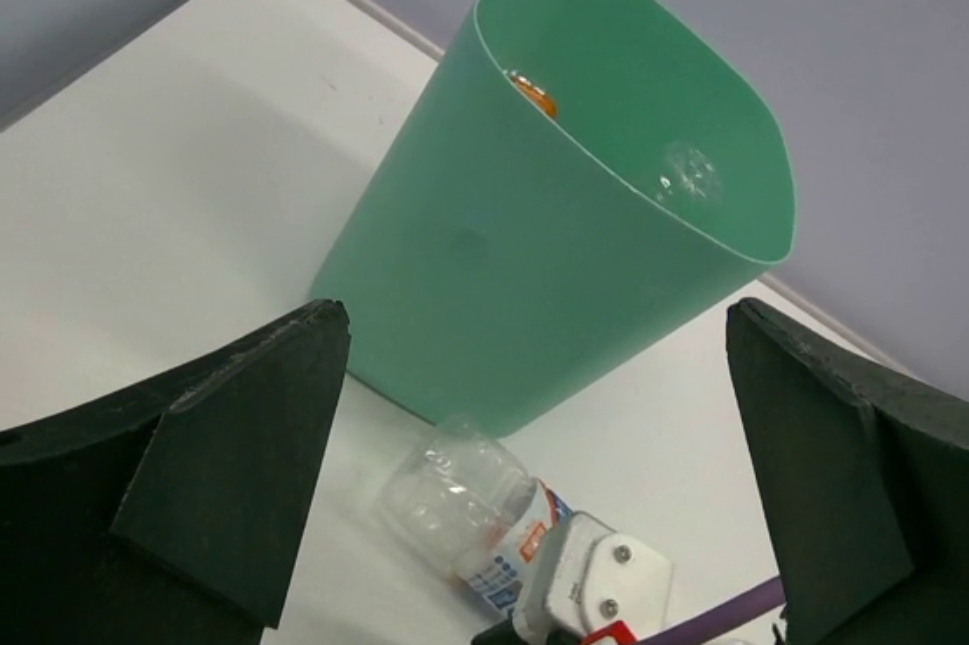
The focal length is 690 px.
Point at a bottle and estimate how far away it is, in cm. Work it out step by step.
Location: (464, 506)
Edge pixels: (435, 566), (513, 456)
Size in the image = √((513 - 435)² + (566 - 456)²) = 135 px
Real size ≈ 7.7 cm
Depth = focal length · real size / size in the image = 690 · 7.7 / 135 = 39.4 cm
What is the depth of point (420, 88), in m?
0.69
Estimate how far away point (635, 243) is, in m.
0.31
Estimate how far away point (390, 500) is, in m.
0.41
